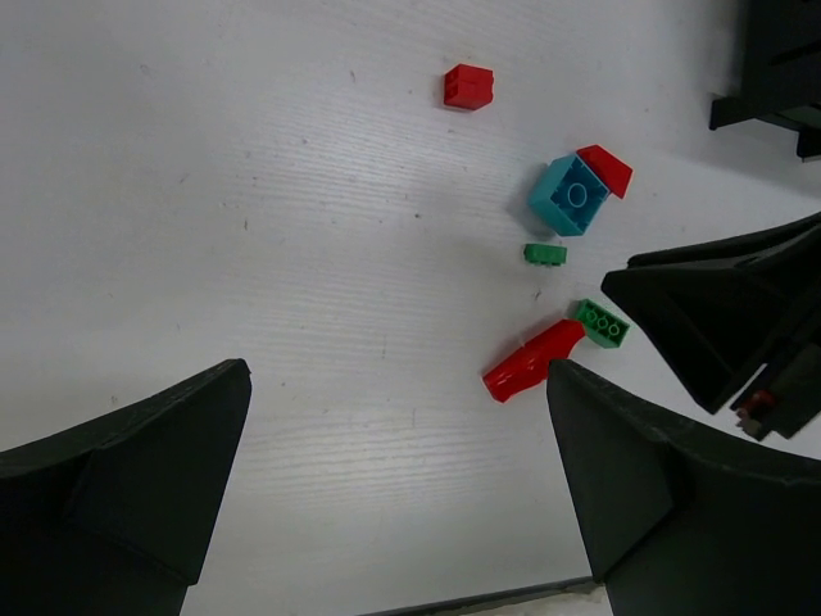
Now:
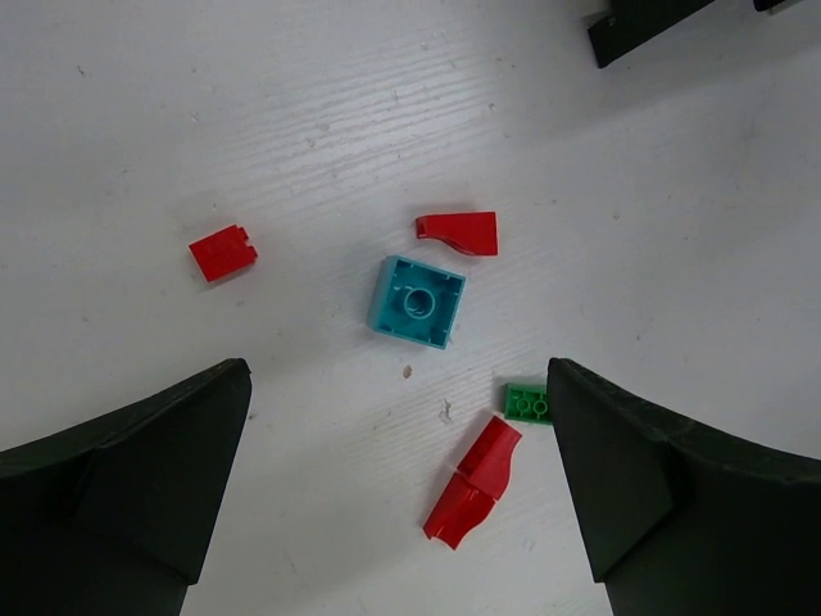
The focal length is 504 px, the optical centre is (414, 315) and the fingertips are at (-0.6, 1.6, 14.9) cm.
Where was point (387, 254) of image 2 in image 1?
[559, 157]
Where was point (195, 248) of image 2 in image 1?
[461, 69]
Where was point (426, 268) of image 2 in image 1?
[590, 172]
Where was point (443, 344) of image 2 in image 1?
[583, 230]
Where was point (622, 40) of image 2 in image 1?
[735, 114]
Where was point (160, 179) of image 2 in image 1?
[448, 17]
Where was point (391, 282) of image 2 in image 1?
[567, 171]
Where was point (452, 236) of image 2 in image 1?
[604, 169]
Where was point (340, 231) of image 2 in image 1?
[535, 125]
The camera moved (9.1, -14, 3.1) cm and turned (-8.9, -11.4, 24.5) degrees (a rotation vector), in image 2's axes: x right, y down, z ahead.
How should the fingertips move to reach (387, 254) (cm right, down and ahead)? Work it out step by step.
Same point in image 1: (559, 157)
Lens distortion: small
Corrected for the turn = (559, 157) rotated by (8.9, 11.4, -24.5) degrees = (577, -24)
Parallax in y = -24 - 254 = -278 px
Pixels from centre = -24 - 315 = -339 px
Depth = (focal length * move down - pixels from centre * move ahead) / parallax = (504 * (-14) - (-339) * 3.1) / (-278) = (-7056 - (-1050.9)) / (-278) = -6005.1 / (-278) = 21.6 cm
Right of the camera = (x - centre x) * depth / focal length = (387 - 414) * 21.6 / 504 = -1.2 cm
Down from the camera = (y - centre y) * depth / focal length = (254 - 315) * 21.6 / 504 = -2.6 cm
From the fingertips = (right, down, depth) - fingertips = (-1.2, -2.6, 21.6) - (-0.6, 1.6, 14.9) = (-0.6, -4.2, 6.7) cm
Would the fingertips close on that exact spot? no
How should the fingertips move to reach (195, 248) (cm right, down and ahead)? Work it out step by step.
Same point in image 1: (461, 69)
Lens distortion: small
Corrected for the turn = (461, 69) rotated by (8.9, 11.4, -24.5) degrees = (433, -60)
Parallax in y = -60 - 248 = -308 px
Pixels from centre = -60 - 315 = -375 px
Depth = (focal length * move down - pixels from centre * move ahead) / parallax = (504 * (-14) - (-375) * 3.1) / (-308) = (-7056 - (-1162.5)) / (-308) = -5893.5 / (-308) = 19.1 cm
Right of the camera = (x - centre x) * depth / focal length = (195 - 414) * 19.1 / 504 = -8.3 cm
Down from the camera = (y - centre y) * depth / focal length = (248 - 315) * 19.1 / 504 = -2.5 cm
From the fingertips = (right, down, depth) - fingertips = (-8.3, -2.5, 19.1) - (-0.6, 1.6, 14.9) = (-7.7, -4.1, 4.2) cm
Would the fingertips close on that exact spot? no
